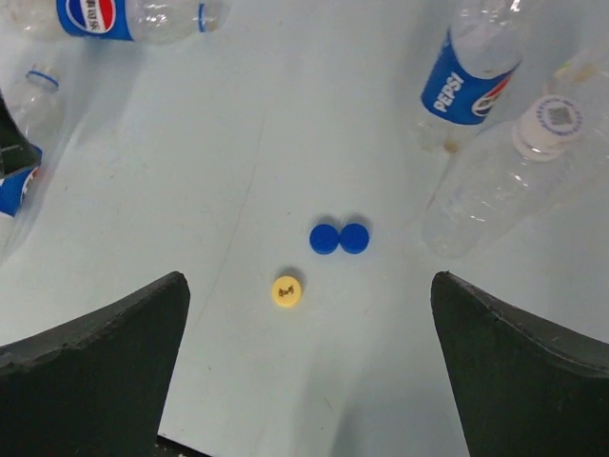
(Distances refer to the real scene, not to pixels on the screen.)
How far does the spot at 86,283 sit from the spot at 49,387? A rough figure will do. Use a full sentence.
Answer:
The distance of the spot at 49,387 from the spot at 86,283 is about 15 in.
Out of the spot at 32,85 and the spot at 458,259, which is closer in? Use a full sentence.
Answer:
Checking the spot at 32,85 against the spot at 458,259, the one with less depth is the spot at 458,259.
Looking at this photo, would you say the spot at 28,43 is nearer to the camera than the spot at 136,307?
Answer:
nope
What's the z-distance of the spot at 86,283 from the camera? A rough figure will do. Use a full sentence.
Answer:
The spot at 86,283 is at a depth of 17 in.
